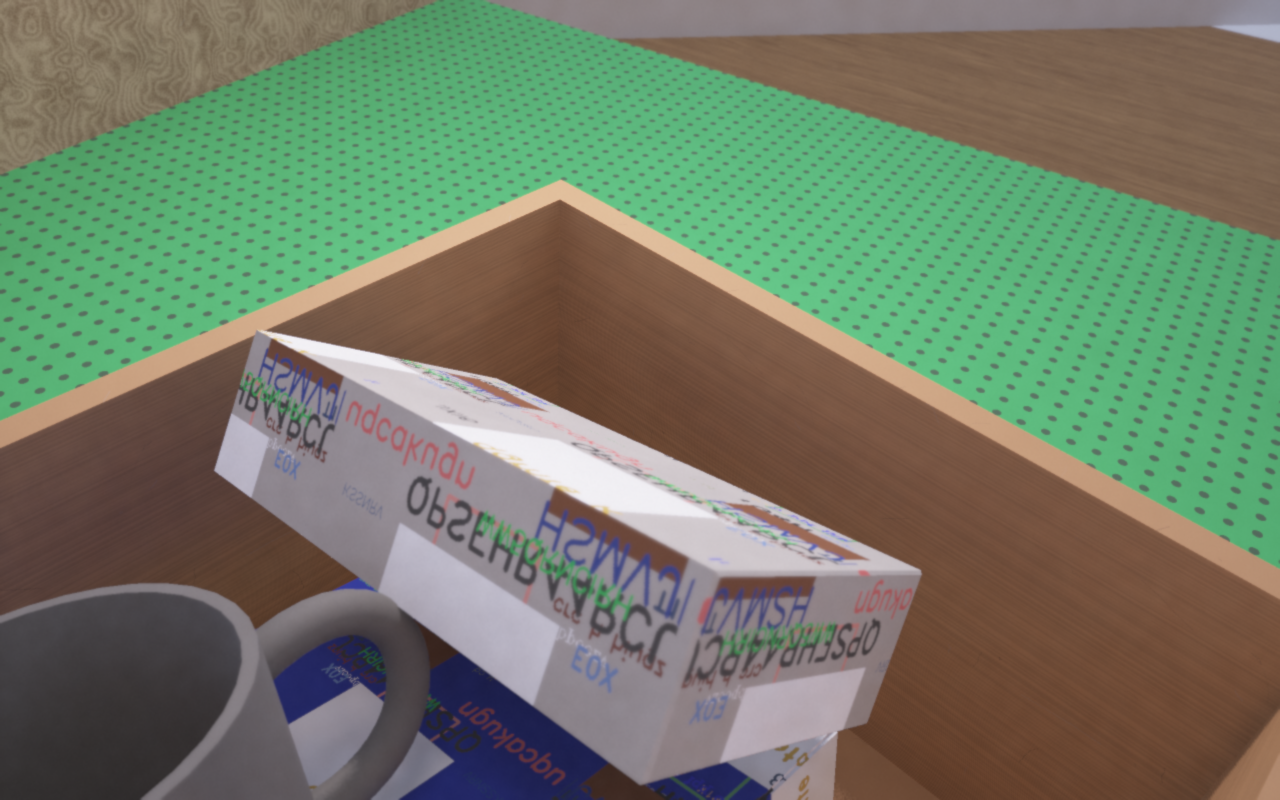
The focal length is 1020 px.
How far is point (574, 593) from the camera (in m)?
0.195
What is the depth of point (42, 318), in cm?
58.5
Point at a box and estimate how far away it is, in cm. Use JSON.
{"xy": [570, 556], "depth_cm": 19.7}
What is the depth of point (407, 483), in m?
0.229
